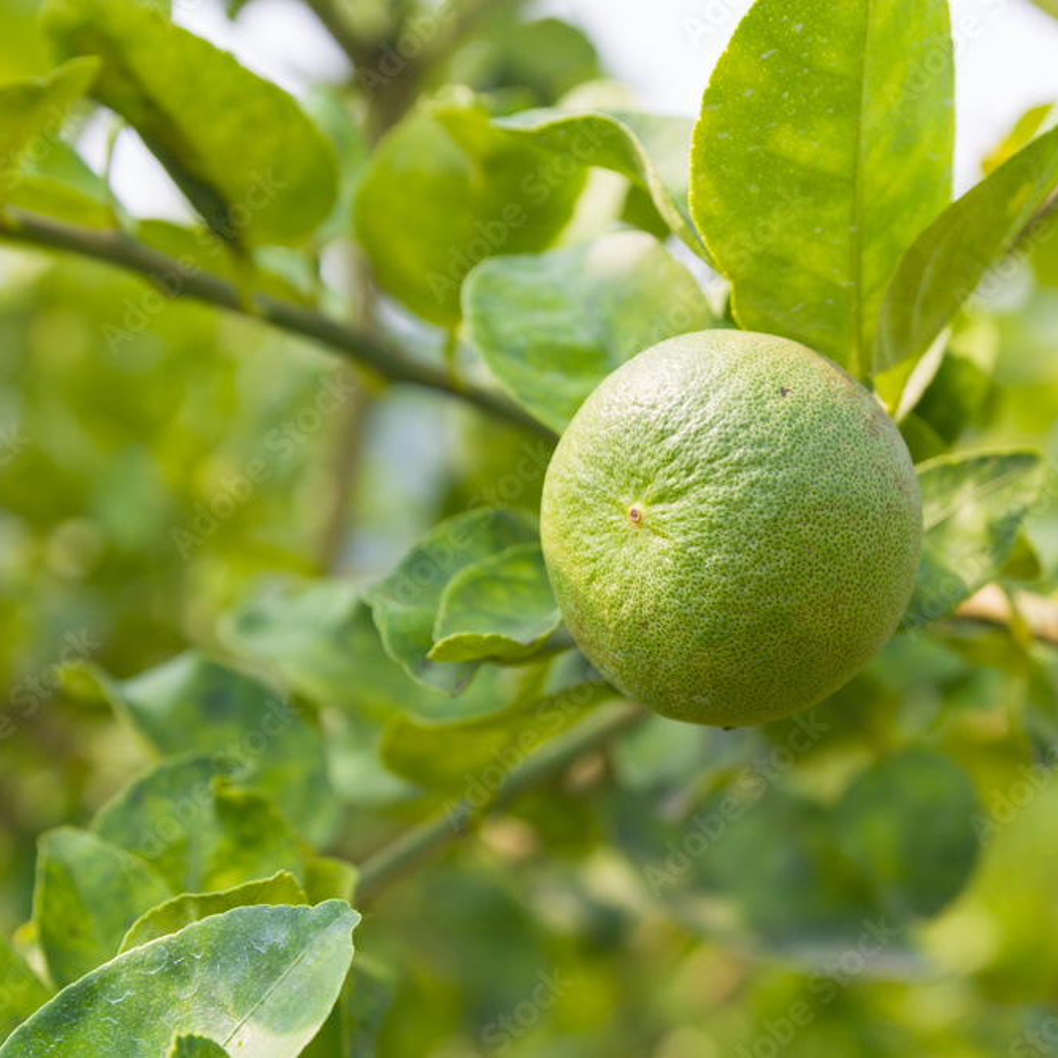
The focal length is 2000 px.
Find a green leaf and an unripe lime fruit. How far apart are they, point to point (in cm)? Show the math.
Green leaf: at (1009, 203), depth: about 26.2 cm
Unripe lime fruit: at (732, 527), depth: about 25.4 cm
Gap across the image: about 5.6 cm
Depth gap = 26.2 - 25.4 = 0.8 cm
Distance = sqrt(gap across the image^2 + depth gap^2) = sqrt(5.6^2 + 0.8^2) = 5.7 cm
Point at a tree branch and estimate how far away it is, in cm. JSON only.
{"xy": [216, 292], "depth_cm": 35.2}
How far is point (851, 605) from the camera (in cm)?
25.2
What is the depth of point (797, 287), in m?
0.273
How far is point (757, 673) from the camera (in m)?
0.254
